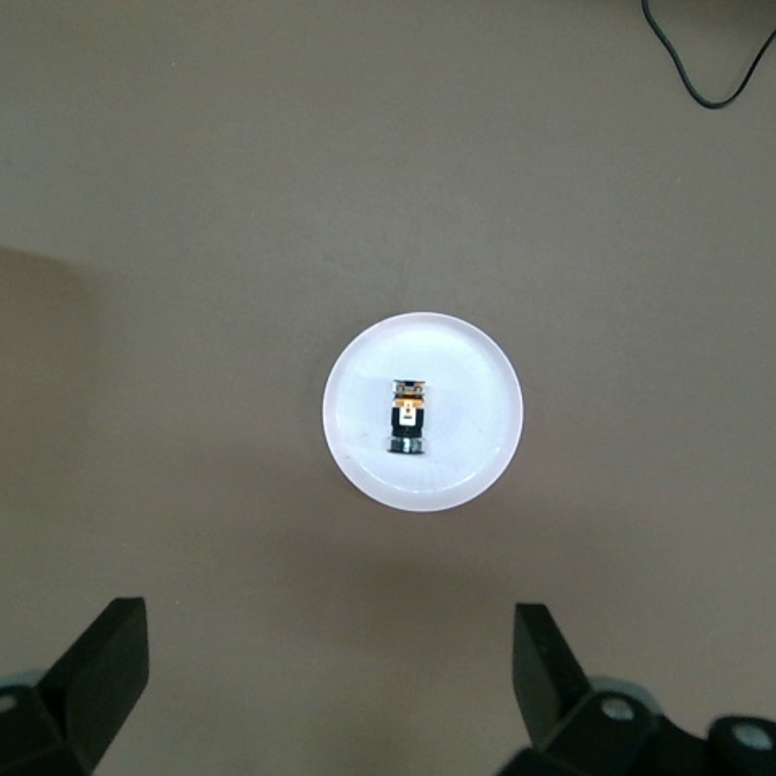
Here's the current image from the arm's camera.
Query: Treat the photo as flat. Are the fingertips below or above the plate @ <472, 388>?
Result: below
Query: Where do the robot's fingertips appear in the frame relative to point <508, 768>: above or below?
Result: above
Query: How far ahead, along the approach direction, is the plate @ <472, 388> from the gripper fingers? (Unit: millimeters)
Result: 423 mm
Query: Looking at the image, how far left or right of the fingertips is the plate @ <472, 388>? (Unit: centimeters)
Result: 10.3 cm to the right
